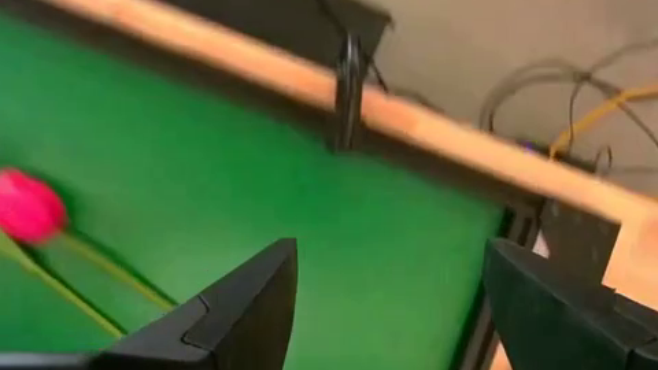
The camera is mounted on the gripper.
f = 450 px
How far are the tips of the gripper jaws from the red bud seen at (19,203)? No need to be exact.
27 cm
